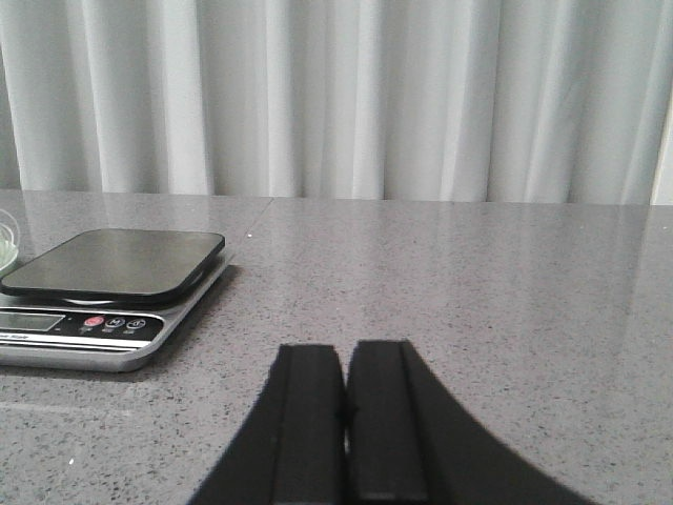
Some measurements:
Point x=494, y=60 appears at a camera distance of 28.7 inches.
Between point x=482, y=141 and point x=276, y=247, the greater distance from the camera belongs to point x=482, y=141.
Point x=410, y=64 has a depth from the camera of 29.5 inches.
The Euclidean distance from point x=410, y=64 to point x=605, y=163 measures 12.9 inches.
